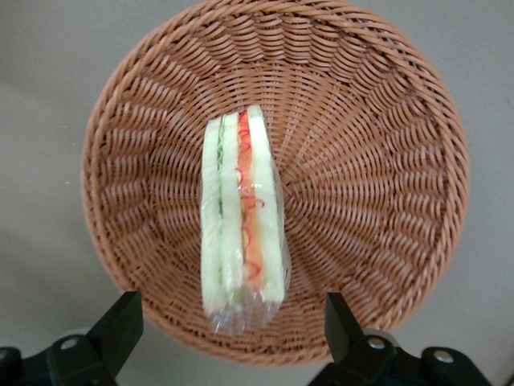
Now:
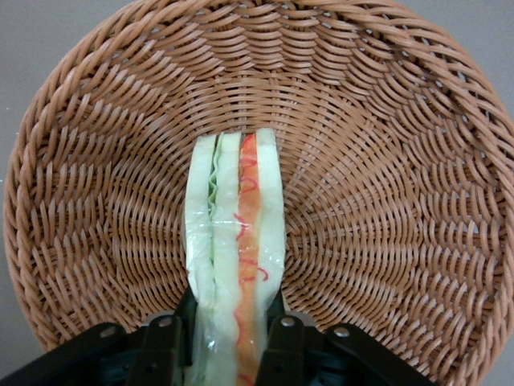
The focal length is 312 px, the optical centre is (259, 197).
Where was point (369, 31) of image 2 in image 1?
[318, 20]
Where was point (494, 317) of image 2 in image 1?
[447, 212]
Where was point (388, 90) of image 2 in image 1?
[343, 60]
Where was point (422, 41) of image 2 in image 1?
[356, 21]
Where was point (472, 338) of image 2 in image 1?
[437, 233]
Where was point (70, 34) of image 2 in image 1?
[102, 62]
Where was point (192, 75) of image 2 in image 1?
[197, 75]
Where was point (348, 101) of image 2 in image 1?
[317, 74]
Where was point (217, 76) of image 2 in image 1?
[216, 73]
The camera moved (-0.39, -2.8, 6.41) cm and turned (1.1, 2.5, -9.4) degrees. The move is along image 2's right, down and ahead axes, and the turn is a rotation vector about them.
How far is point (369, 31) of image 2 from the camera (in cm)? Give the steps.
Match in image 1: (318, 20)
Lens distortion: small
With the camera's turn undone = (318, 20) rotated by (-1.1, -2.5, 9.4) degrees = (331, 40)
Shift in x = 331 - 369 = -38 px
Pixels from centre = 331 - 259 = 72 px
Depth = (focal length * move right - pixels from centre * move ahead) / shift = (312 * (-0.39) - 72 * 6.41) / (-38) = (-121.68 - 461.52) / (-38) = -583.2 / (-38) = 15.3 cm
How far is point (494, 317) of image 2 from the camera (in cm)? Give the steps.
Match in image 1: (447, 212)
Lens distortion: small
With the camera's turn undone = (447, 212) rotated by (-1.1, -2.5, 9.4) degrees = (424, 246)
Shift in y = 246 - 317 = -71 px
Pixels from centre = 246 - 197 = 49 px
Depth = (focal length * move down - pixels from centre * move ahead) / shift = (312 * (-2.8) - 49 * 6.41) / (-71) = (-873.6 - 314.09) / (-71) = -1187.69 / (-71) = 16.7 cm
